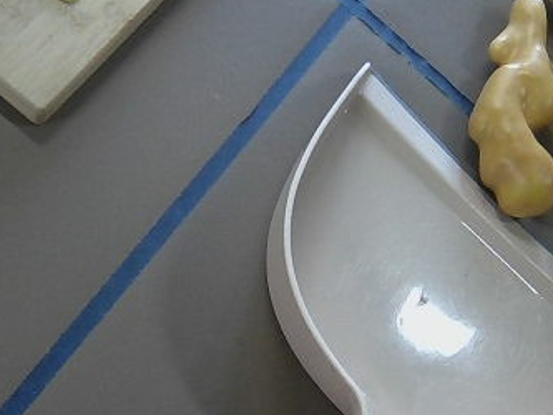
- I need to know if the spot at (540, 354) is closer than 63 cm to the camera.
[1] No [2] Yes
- 2
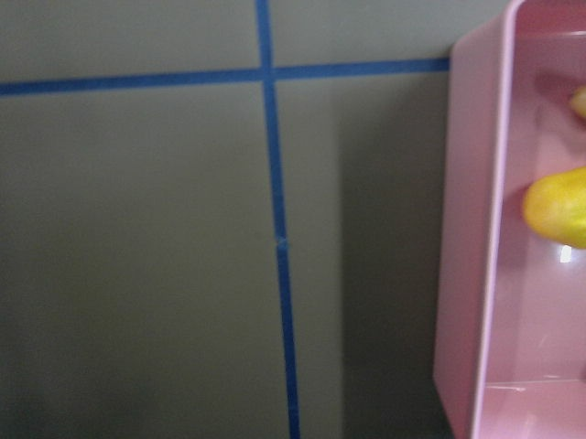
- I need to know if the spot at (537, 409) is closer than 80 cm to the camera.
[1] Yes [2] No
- 1
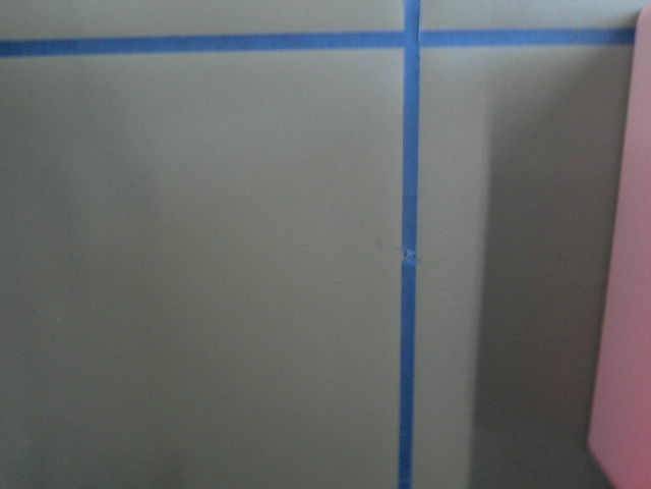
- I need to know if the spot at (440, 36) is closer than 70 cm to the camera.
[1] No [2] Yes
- 2
